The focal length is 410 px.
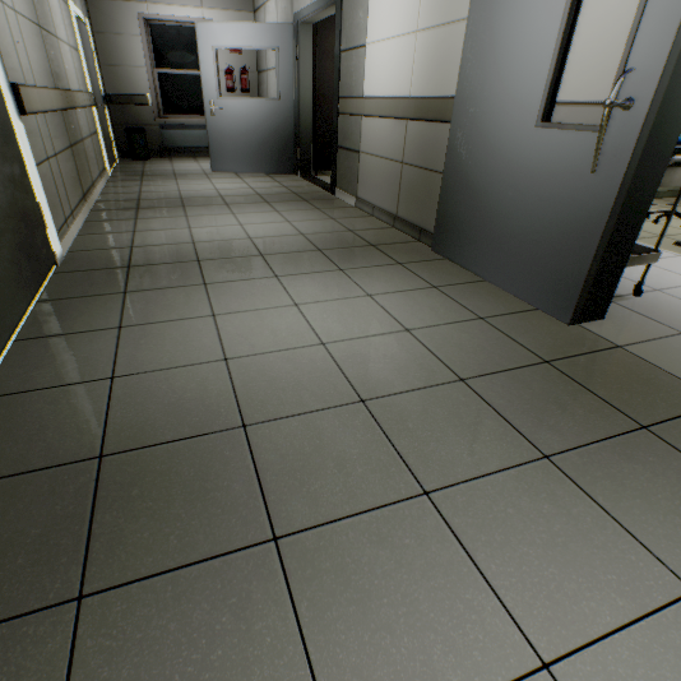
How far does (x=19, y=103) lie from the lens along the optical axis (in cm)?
260

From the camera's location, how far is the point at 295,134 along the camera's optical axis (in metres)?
6.60

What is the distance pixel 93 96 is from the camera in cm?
607

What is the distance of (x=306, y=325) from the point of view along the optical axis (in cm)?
230

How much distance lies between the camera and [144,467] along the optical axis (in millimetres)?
1359

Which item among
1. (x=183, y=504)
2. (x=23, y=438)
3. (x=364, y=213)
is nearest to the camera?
(x=183, y=504)

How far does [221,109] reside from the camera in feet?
20.9

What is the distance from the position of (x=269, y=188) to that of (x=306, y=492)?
5.45 m

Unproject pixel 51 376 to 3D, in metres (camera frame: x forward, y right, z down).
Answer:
(1.77, -1.30, 0.16)

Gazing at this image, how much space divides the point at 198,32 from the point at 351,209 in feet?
12.7

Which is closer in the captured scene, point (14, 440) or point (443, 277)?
point (14, 440)

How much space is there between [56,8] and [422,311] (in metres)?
5.46

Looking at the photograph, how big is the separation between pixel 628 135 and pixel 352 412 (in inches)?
71.7

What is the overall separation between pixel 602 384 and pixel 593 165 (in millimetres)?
1062

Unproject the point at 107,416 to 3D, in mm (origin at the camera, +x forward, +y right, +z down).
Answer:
(1568, -920, 299)

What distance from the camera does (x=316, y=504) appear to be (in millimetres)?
1271

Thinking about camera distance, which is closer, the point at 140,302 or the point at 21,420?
the point at 21,420

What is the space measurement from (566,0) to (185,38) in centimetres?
842

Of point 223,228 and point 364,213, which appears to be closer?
point 223,228

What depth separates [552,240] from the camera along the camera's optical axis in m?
2.43

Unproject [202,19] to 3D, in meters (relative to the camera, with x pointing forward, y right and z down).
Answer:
(7.84, -2.69, -6.20)

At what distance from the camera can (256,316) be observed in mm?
2363

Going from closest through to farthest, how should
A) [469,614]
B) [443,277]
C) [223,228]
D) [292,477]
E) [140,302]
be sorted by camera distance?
[469,614] → [292,477] → [140,302] → [443,277] → [223,228]
